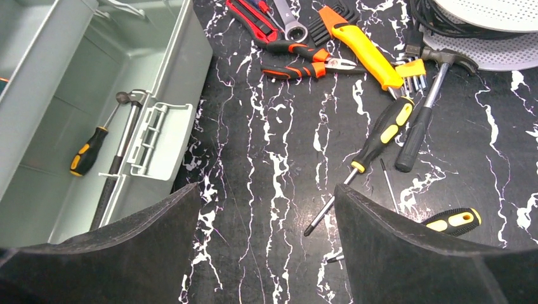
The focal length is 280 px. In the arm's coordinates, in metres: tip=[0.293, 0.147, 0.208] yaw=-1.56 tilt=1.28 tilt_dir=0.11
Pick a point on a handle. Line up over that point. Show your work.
Handle: pixel (404, 164)
Going straight down, the gripper lands at: (313, 230)
Error right in the image ≈ 0.109 m
Error up in the image ≈ 0.067 m
Image right, in the arm's axes = (cos(yaw), sin(yaw)) = (cos(-1.56), sin(-1.56)) = (0.011, -1.000)
Image up, in the arm's axes = (-sin(yaw), cos(yaw)) = (1.000, 0.011)
Move = error right × image right + error up × image up = 0.109 × (0.011, -1.000) + 0.067 × (1.000, 0.011) = (0.068, -0.108) m
Goal = tip + move = (0.293, 0.147) + (0.068, -0.108) = (0.361, 0.039) m
Length of the move = √(0.068² + (-0.108)²) = 0.128 m
Lined up to begin with (within 0.02 m)? 0.128 ≥ 0.02, so no
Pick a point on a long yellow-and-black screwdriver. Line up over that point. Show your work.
Long yellow-and-black screwdriver: pixel (393, 118)
Going straight down, the gripper lands at: (313, 230)
Error right in the image ≈ 0.103 m
Error up in the image ≈ 0.118 m
Image right, in the arm's axes = (cos(yaw), sin(yaw)) = (cos(-1.56), sin(-1.56)) = (0.011, -1.000)
Image up, in the arm's axes = (-sin(yaw), cos(yaw)) = (1.000, 0.011)
Move = error right × image right + error up × image up = 0.103 × (0.011, -1.000) + 0.118 × (1.000, 0.011) = (0.119, -0.102) m
Goal = tip + move = (0.293, 0.147) + (0.119, -0.102) = (0.412, 0.045) m
Length of the move = √(0.119² + (-0.102)²) = 0.157 m
Lined up to begin with (within 0.02 m)? 0.157 ≥ 0.02, so no
